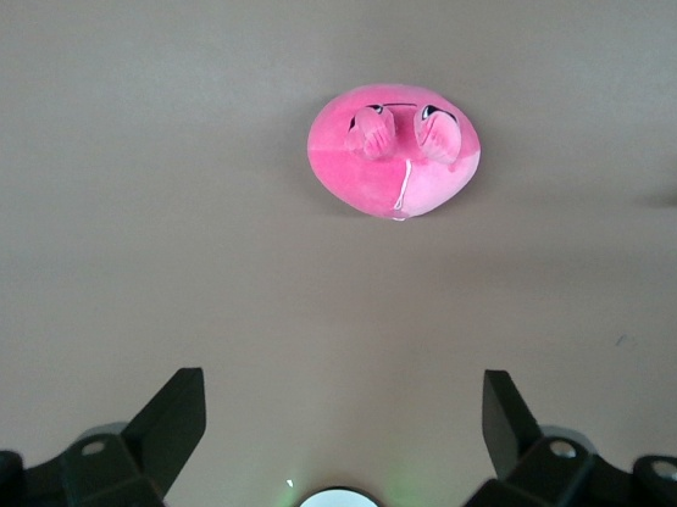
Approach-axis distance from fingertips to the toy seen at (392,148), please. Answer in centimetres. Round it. 30 centimetres.
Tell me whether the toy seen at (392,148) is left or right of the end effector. Right.
